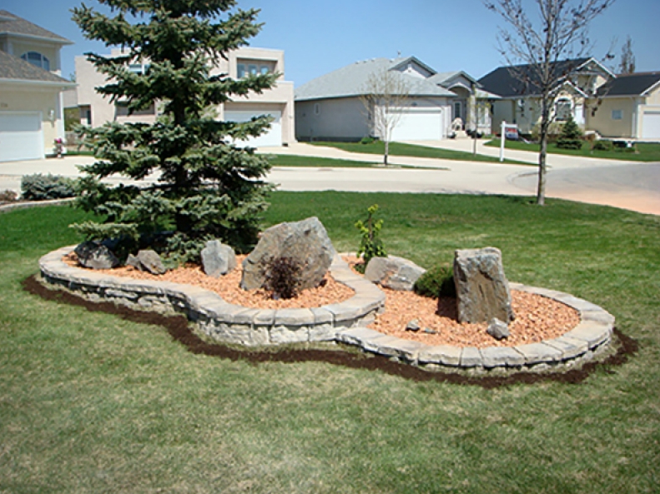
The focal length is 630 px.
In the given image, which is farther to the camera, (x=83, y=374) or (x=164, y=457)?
(x=83, y=374)

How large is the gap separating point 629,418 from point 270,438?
267cm

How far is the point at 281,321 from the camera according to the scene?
6.06 m

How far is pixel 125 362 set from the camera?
578 centimetres

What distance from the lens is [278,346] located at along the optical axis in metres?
6.07

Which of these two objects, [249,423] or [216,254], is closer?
[249,423]

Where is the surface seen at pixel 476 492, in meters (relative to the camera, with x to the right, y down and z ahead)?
(0.88, 1.48, 3.78)

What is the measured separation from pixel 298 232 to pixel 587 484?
3.90 metres

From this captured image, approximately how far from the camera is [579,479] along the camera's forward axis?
390 centimetres

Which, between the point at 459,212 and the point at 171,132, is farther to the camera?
the point at 459,212

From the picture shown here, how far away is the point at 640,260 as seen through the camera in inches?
375

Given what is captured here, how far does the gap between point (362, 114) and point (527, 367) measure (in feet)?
118

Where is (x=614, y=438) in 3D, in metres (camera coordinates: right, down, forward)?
(1.99, 1.35, 4.40)

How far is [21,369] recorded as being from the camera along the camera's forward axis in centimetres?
561

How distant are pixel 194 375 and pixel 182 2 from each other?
511 centimetres

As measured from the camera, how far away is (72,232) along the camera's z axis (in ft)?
37.9

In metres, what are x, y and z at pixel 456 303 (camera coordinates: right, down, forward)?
(1.32, 0.59, 6.55)

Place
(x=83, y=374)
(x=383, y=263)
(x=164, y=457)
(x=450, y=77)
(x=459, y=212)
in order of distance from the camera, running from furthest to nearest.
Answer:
(x=450, y=77) > (x=459, y=212) > (x=383, y=263) > (x=83, y=374) > (x=164, y=457)

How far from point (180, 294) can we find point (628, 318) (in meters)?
4.96

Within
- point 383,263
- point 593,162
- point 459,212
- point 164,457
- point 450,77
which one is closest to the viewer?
point 164,457

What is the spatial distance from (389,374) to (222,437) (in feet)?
5.53

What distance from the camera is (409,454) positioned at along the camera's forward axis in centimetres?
419

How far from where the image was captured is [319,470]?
401cm
